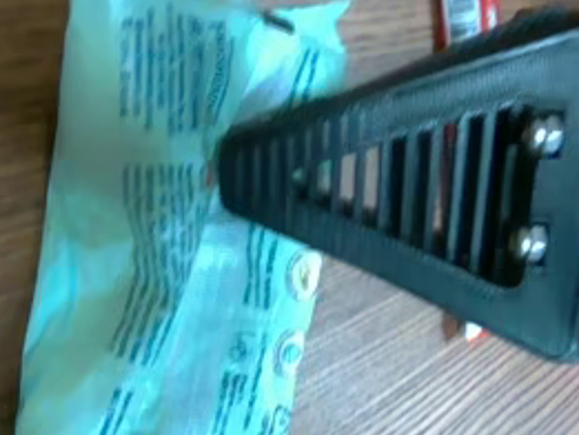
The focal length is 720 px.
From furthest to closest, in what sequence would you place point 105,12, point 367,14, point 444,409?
point 444,409 → point 367,14 → point 105,12

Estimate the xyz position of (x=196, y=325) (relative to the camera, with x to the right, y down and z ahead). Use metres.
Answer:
(-0.021, 0.024, 0.158)

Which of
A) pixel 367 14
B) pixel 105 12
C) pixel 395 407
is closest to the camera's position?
pixel 105 12

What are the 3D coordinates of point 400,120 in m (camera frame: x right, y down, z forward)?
(0.021, -0.018, 0.141)

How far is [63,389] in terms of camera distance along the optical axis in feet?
0.476

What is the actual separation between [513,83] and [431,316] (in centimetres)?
15.8

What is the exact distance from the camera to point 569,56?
129mm

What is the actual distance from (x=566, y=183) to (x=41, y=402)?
112 mm

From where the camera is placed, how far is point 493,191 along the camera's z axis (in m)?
0.144

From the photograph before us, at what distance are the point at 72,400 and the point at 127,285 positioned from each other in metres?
0.026

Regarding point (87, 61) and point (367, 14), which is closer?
point (87, 61)

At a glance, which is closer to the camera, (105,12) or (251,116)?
(105,12)

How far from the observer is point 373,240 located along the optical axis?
0.148 metres

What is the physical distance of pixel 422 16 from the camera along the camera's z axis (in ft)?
0.802

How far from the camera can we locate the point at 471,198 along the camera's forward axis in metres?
0.145

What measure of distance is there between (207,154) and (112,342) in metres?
0.044

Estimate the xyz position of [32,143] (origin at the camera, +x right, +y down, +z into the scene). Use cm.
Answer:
(-5.4, -1.6, 15.0)

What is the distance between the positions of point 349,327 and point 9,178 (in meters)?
0.129

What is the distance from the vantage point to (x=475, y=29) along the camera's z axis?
25.2cm

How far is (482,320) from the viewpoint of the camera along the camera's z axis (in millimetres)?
146

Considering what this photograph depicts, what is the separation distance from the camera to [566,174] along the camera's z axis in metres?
0.134

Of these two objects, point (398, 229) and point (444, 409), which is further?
point (444, 409)

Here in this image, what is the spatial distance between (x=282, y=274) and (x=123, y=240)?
0.039m
